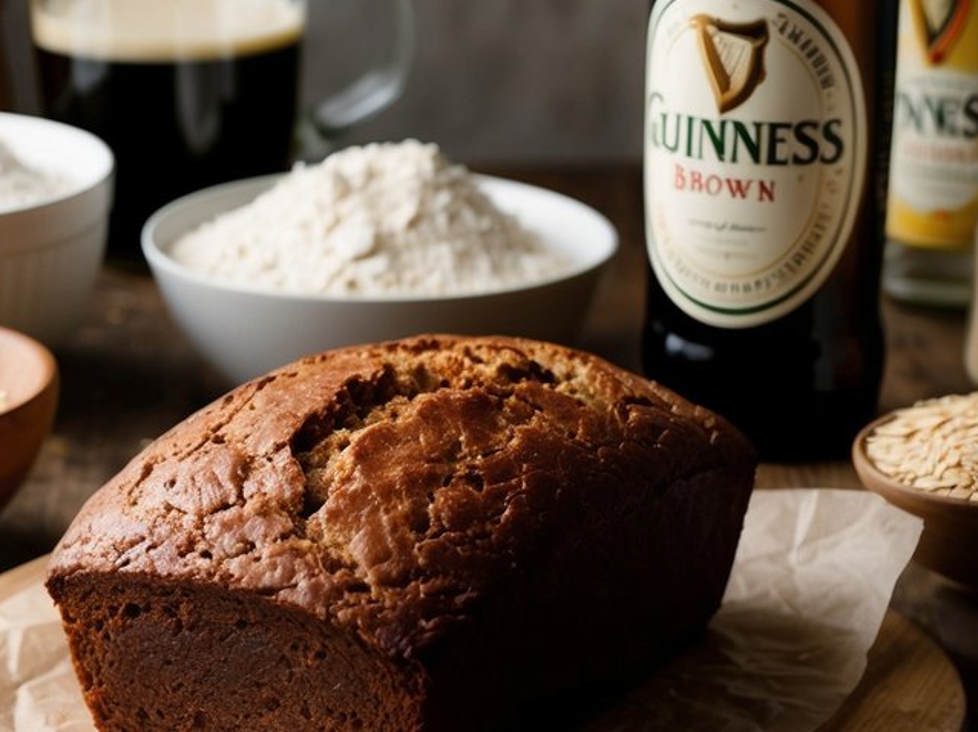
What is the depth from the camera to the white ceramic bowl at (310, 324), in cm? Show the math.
Edges: (156, 289), (617, 232)
Physical size parallel to the image plane ~ 12.5 cm
Size in the image = sqrt((617 - 156)**2 + (289 - 232)**2) = 465 px
Focal length ~ 3030 px
Distance = focal length * physical size / size in the image = 3030 * 12.5 / 465 = 81.5 cm
